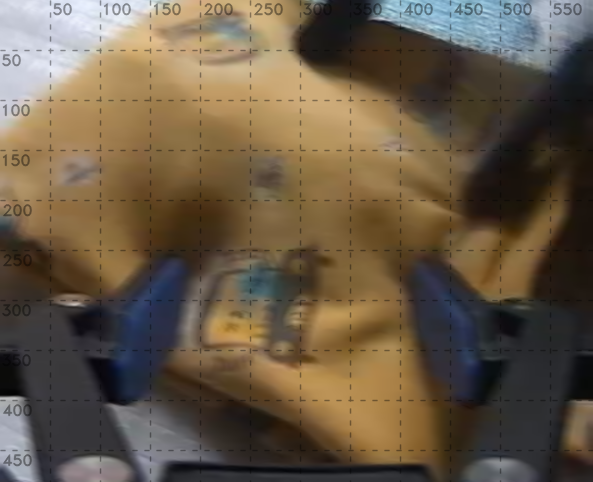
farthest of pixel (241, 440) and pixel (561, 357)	Pixel (241, 440)
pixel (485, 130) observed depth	19.2 cm
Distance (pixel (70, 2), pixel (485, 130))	16.2 cm
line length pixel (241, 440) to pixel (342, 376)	3.1 cm
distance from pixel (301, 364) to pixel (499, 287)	5.6 cm
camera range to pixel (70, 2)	24.1 cm
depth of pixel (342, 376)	14.8 cm
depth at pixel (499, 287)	16.8 cm
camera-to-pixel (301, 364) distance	14.7 cm
